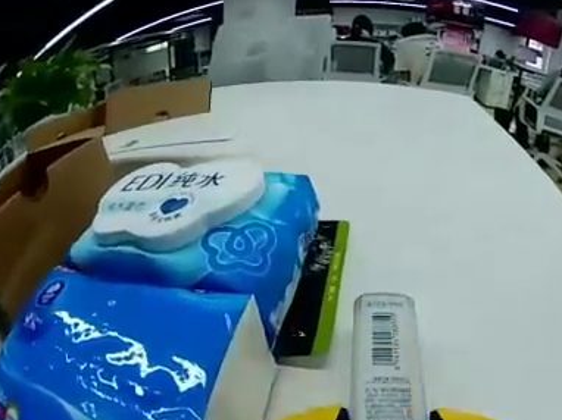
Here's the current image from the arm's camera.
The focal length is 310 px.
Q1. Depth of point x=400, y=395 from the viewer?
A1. 8.6 cm

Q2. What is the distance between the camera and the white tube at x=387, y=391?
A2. 8.8 cm

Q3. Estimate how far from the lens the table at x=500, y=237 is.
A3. 19.9 cm

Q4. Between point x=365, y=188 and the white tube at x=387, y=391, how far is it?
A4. 21.3 cm

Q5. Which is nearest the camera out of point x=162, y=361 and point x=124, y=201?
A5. point x=162, y=361

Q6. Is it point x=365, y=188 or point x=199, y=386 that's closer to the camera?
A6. point x=199, y=386

